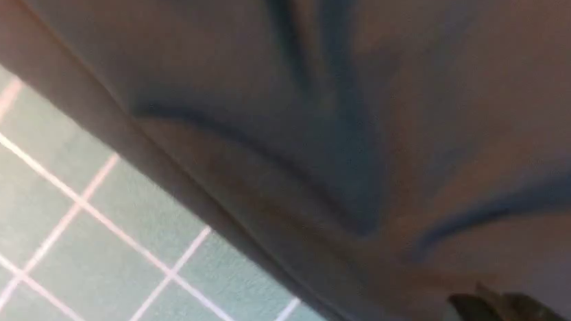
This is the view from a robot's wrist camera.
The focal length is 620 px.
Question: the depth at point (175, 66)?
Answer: Around 22.6 centimeters

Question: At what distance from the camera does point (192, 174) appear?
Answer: Around 23.8 centimeters

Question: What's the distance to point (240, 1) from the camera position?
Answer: Around 22.0 centimeters

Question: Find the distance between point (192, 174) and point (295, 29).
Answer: Around 6.7 centimeters

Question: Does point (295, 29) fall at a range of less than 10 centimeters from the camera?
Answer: No

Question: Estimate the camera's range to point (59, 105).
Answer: Around 24.0 centimeters

